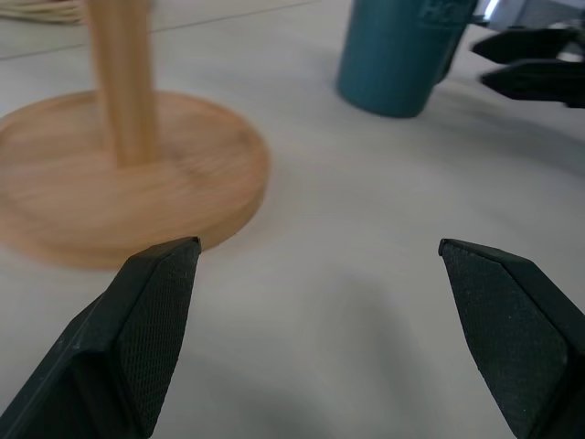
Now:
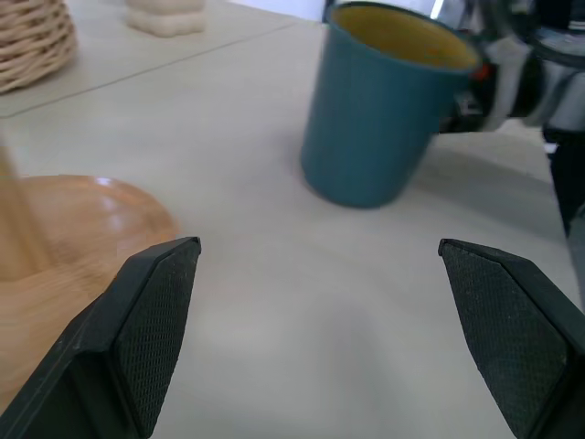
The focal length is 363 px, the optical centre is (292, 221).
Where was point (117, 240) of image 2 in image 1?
[214, 149]
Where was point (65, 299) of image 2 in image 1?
[172, 188]
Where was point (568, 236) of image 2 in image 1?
out of view
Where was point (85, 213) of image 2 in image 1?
[183, 124]
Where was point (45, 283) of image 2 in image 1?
[154, 173]
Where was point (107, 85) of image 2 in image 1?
[189, 25]
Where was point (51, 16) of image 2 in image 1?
out of view
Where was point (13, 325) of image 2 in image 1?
[129, 202]
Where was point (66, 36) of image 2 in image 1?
out of view
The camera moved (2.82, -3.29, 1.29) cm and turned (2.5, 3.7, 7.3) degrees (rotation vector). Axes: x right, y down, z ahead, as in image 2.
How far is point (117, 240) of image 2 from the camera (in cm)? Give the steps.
Same point in image 1: (214, 149)
Lens distortion: small
With the camera's turn undone = (214, 149) rotated by (-2.5, -3.7, -7.3) degrees = (182, 176)
Parallax in x = 182 - 117 = 65 px
Pixels from centre = 182 - 292 = -110 px
Depth = (focal length · move right - pixels from centre · move ahead) / parallax = (363 · 2.82 - (-110) · 1.29) / 65 = (1023.66 - (-141.9)) / 65 = 1165.56 / 65 = 17.9 cm
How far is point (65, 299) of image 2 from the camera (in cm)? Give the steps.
Same point in image 1: (172, 188)
Lens distortion: small
With the camera's turn undone = (172, 188) rotated by (-2.5, -3.7, -7.3) degrees = (143, 221)
Parallax in x = 143 - 65 = 78 px
Pixels from centre = 143 - 292 = -149 px
Depth = (focal length · move right - pixels from centre · move ahead) / parallax = (363 · 2.82 - (-149) · 1.29) / 78 = (1023.66 - (-192.21)) / 78 = 1215.87 / 78 = 15.6 cm
